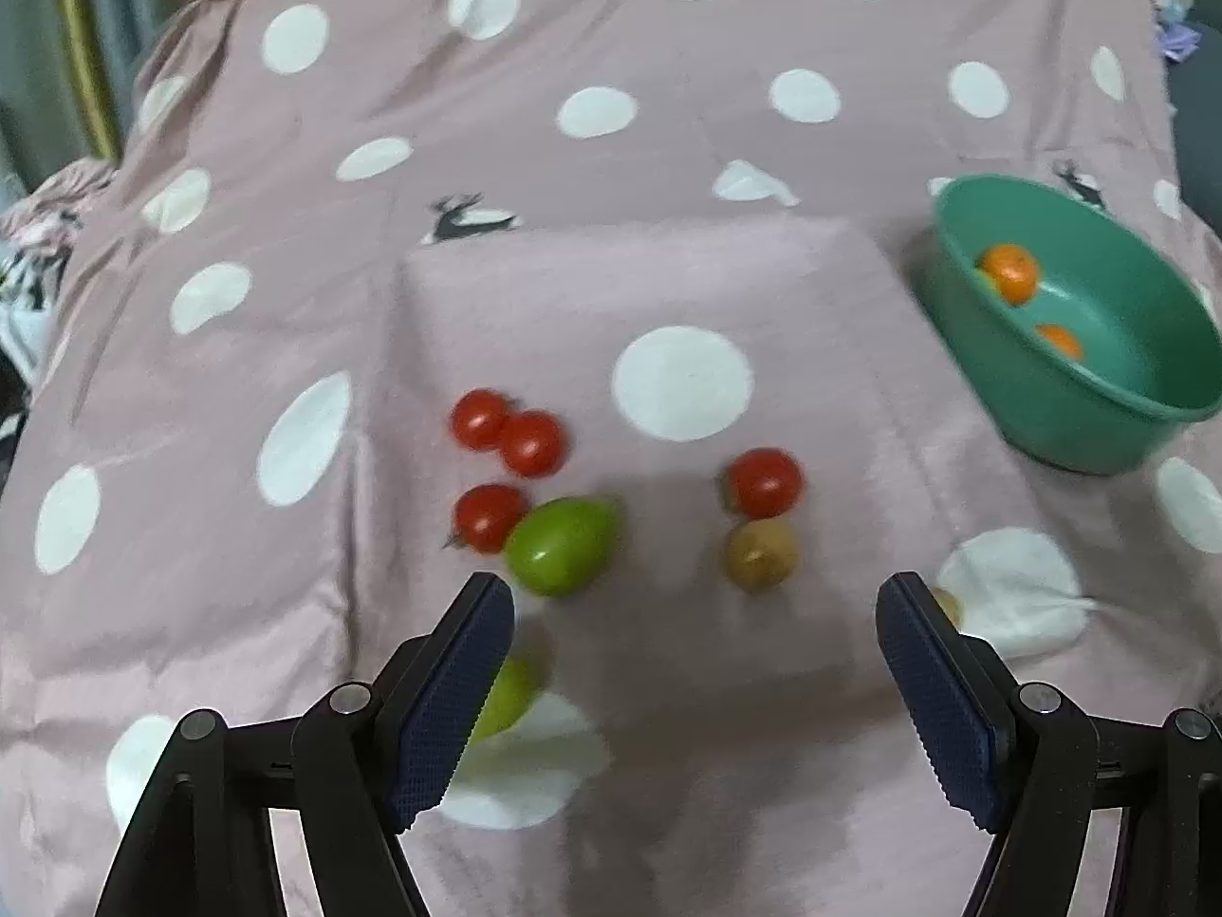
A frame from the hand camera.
(1) How far should the jaws open to grab the green fruit at pixel 558,548?
Solution: Width-wise, the green fruit at pixel 558,548 comes in at 1.7 inches.
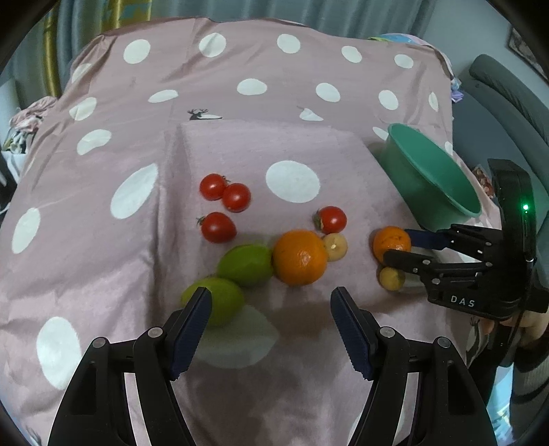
(2) How far should the jaws open to grab the orange at pixel 300,256?
Solution: Width-wise, the orange at pixel 300,256 comes in at 1.7 inches.
